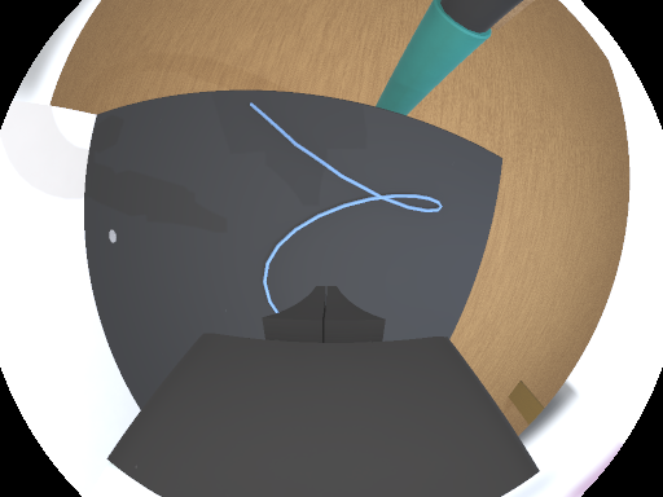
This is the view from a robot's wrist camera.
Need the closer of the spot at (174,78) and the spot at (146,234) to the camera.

The spot at (146,234).

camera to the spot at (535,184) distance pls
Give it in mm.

1009 millimeters.

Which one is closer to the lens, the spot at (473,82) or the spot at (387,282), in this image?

The spot at (387,282).

